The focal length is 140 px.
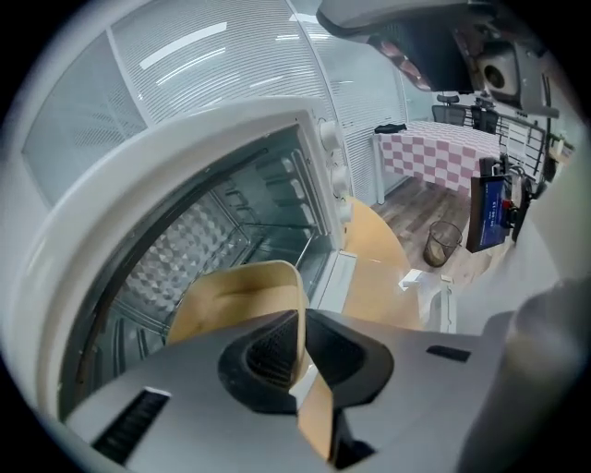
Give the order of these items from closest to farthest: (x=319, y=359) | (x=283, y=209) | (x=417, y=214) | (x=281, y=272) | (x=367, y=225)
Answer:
(x=319, y=359)
(x=281, y=272)
(x=283, y=209)
(x=367, y=225)
(x=417, y=214)

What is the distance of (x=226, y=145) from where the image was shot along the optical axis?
0.06 metres

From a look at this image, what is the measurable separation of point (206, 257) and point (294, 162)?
0.27 m

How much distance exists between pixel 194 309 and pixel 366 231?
0.36 m

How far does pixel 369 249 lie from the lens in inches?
10.41

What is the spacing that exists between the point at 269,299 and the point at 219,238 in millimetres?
222

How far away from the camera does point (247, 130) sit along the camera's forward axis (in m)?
0.07

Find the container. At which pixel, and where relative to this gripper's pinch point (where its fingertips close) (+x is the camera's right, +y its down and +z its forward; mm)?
(236,295), offset (-93, 25, 65)

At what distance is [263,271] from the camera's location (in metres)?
0.15

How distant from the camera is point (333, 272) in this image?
230mm

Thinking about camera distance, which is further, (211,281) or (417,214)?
(417,214)

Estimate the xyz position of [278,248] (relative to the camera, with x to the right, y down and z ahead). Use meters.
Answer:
(-0.047, 0.026, 0.324)

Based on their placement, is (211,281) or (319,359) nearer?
(319,359)

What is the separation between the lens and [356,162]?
1070mm

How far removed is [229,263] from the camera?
32.9 centimetres

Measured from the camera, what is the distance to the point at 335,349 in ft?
0.23

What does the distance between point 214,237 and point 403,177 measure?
213.5cm

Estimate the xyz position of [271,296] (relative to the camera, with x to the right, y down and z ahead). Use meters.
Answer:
(-0.032, 0.069, 0.157)

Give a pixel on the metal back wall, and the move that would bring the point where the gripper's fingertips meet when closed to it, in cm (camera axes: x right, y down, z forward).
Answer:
[179, 250], offset (-24.2, -2.8, 11.5)
